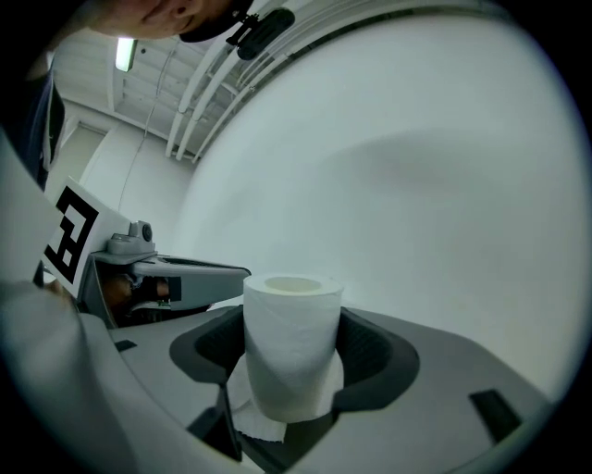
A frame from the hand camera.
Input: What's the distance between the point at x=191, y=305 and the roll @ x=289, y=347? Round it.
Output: 3 in
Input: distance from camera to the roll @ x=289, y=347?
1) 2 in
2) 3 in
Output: 2) 3 in
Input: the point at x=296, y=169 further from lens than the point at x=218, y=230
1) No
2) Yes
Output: 1) No
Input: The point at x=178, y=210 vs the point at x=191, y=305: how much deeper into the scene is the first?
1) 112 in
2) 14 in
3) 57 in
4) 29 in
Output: 3) 57 in
